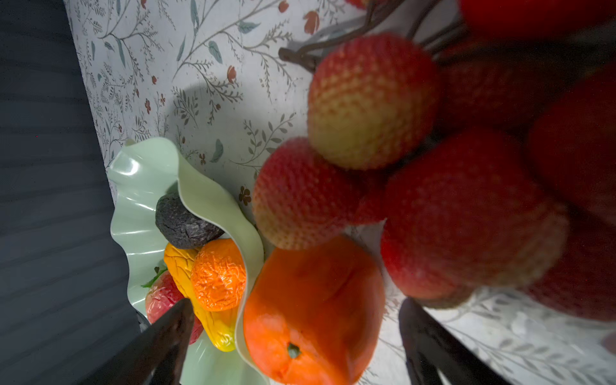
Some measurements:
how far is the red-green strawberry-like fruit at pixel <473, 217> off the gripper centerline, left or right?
4.1 centimeters to the right
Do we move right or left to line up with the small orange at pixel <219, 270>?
Left
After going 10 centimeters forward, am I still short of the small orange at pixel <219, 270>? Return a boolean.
False
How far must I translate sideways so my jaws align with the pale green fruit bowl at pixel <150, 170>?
13.1 centimeters to the left
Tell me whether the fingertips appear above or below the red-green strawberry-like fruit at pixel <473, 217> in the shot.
Below
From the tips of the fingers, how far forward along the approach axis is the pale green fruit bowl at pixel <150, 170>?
About 12.2 centimeters
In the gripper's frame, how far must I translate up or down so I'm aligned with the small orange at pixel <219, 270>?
3.6 centimeters down
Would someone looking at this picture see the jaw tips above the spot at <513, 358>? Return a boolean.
True
